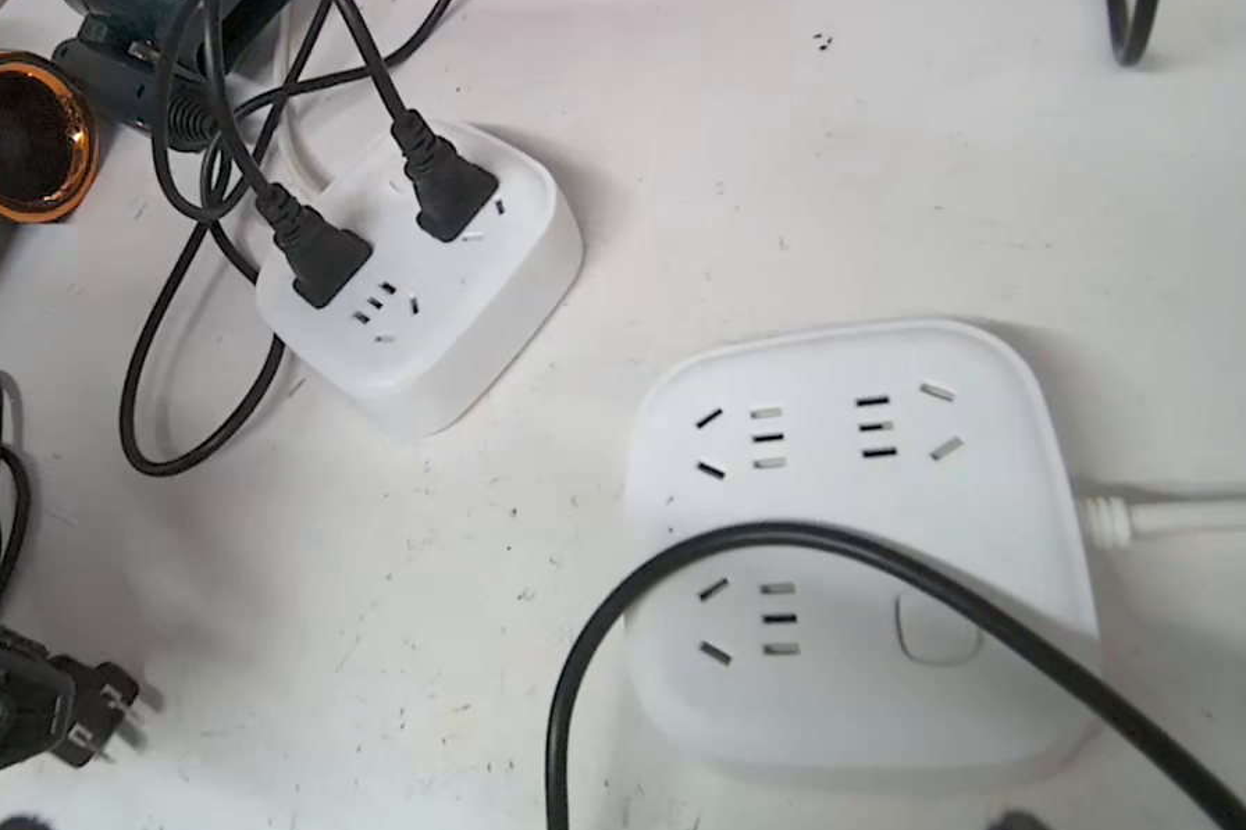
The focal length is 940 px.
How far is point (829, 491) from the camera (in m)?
0.22
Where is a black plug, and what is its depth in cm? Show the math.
Pixel: (323, 249)
Endpoints: (256, 201), (346, 282)
Apparent span = √((346 - 256)² + (282 - 201)²) = 121 px
Physical span ≈ 3.9 cm
Depth = focal length × physical span / apparent span = 940 × 3.9 / 121 = 30.3 cm
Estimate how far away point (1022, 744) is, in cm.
17.8
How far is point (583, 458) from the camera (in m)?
0.28
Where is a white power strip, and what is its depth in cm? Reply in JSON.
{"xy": [426, 324], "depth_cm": 29.5}
